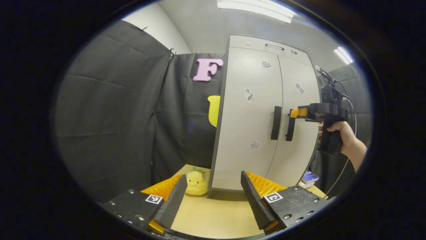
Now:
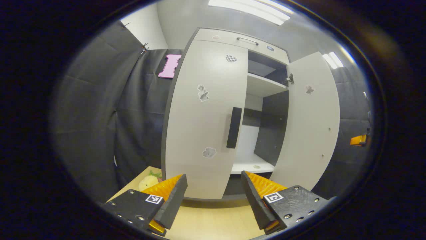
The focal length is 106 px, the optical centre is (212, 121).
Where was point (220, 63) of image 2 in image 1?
[258, 69]
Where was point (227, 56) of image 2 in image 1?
[262, 62]
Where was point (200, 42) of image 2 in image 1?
[236, 49]
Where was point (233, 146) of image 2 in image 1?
[276, 138]
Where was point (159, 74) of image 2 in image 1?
[194, 78]
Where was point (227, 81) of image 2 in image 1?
[266, 85]
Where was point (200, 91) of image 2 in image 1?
[247, 94]
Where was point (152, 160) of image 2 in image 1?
[189, 158]
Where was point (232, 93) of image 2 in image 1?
[272, 94]
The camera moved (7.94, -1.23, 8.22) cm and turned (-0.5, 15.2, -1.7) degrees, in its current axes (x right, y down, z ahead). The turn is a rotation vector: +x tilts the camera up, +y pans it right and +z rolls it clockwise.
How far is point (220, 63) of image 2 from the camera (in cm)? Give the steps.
Same point in image 1: (258, 69)
Lens distortion: too large to triangulate
Depth by eye ≈ 37.5 cm
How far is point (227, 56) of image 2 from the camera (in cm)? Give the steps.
Same point in image 1: (262, 62)
Lens distortion: too large to triangulate
Depth by eye ≈ 37.8 cm
